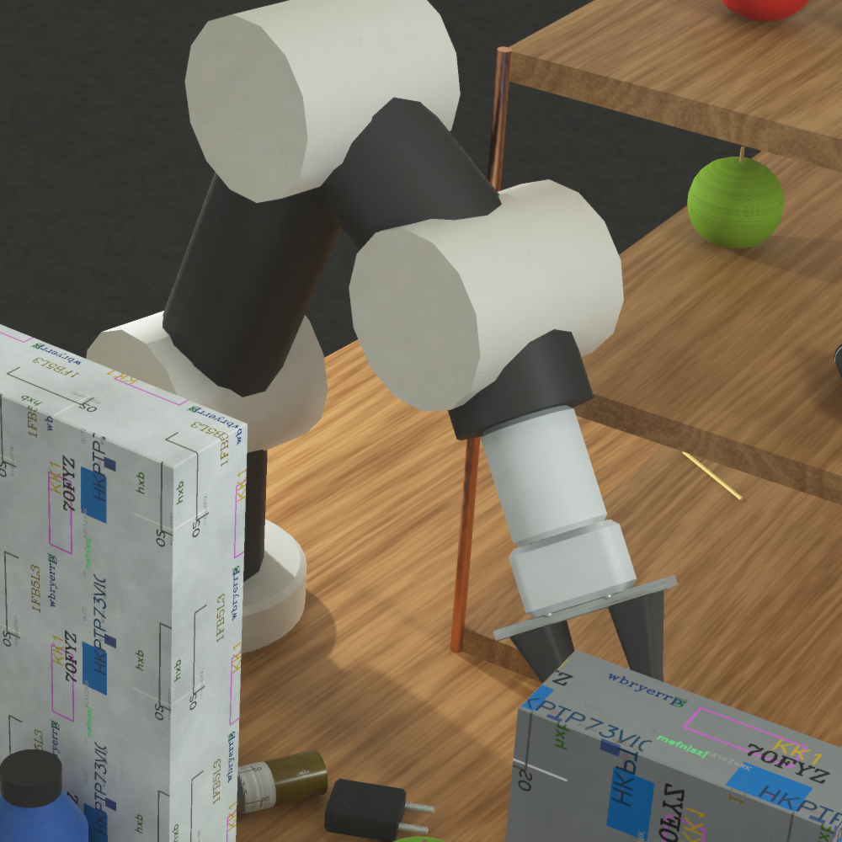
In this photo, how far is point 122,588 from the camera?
3.784 feet

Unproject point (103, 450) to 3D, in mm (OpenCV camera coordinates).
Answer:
(-146, 14, 1125)

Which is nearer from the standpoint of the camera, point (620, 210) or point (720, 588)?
point (720, 588)

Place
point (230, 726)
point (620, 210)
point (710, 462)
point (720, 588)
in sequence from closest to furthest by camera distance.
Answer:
point (230, 726)
point (720, 588)
point (710, 462)
point (620, 210)

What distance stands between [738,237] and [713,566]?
21.5 centimetres

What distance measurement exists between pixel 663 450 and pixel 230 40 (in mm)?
573

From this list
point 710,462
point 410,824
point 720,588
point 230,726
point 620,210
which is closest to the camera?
point 230,726

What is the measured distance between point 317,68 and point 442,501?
1.626 feet

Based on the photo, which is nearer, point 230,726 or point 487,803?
point 230,726

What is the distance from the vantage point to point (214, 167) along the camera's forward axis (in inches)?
51.82

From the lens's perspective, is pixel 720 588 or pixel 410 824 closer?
pixel 410 824

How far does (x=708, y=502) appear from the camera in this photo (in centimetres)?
167.0

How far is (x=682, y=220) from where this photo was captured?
63.61 inches

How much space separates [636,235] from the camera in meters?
4.15

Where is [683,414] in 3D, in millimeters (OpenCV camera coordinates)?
(147, -4, 1381)

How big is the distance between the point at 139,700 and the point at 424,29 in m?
0.39

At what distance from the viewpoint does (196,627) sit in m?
1.16

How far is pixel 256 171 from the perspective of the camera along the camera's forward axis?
1290 millimetres

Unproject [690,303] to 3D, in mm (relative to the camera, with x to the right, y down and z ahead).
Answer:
(165, -72, 1507)

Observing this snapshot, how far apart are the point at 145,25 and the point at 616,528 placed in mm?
3757

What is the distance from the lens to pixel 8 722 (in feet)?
4.08

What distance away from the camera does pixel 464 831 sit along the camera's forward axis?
1.37 meters

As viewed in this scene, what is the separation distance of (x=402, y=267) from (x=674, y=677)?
1.166 feet
